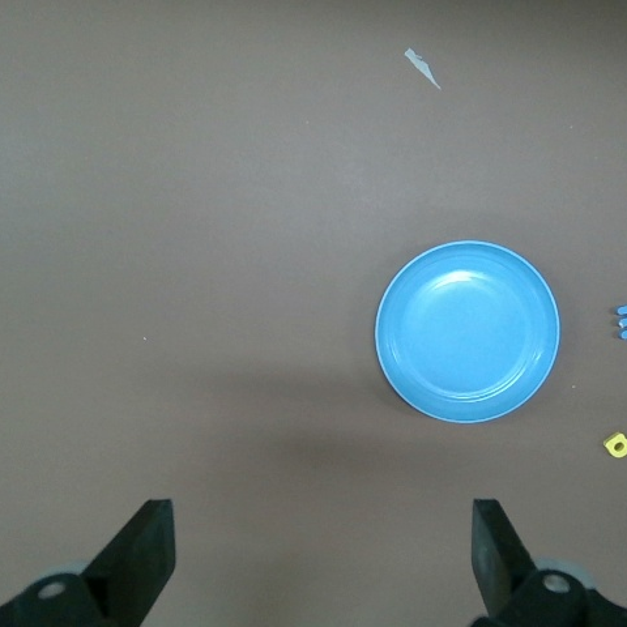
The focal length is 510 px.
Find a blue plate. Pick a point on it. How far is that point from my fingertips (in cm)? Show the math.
Where the fingertips would meet: pixel (324, 510), depth ≈ 16.4 cm
Blue plate: pixel (466, 320), depth ≈ 55.9 cm
Forward = object depth - fingertip depth = 55.9 - 16.4 = 39.5 cm
Right of the fingertips ≈ 13.2 cm
Down from the fingertips ≈ -6.1 cm
Distance = √(forward² + right² + down²) = √(39.5² + 13.2² + (-6.1)²) = 42.1 cm
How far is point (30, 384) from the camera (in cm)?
58.2
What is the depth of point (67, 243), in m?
0.565
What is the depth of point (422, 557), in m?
0.592
